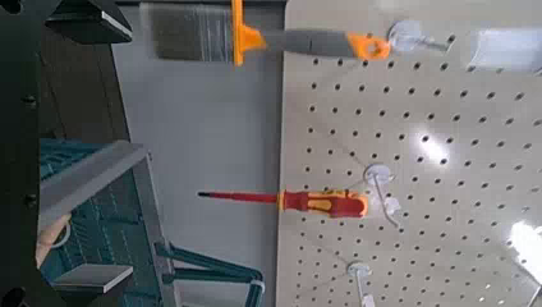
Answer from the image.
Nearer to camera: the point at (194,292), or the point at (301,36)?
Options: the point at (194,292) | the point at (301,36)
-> the point at (301,36)
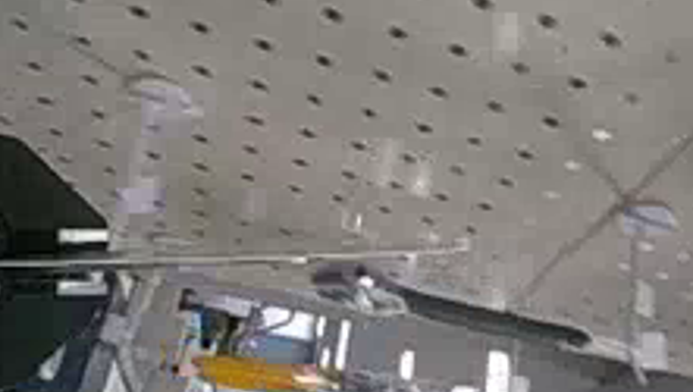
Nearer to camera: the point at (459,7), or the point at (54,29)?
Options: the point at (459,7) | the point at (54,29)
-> the point at (459,7)
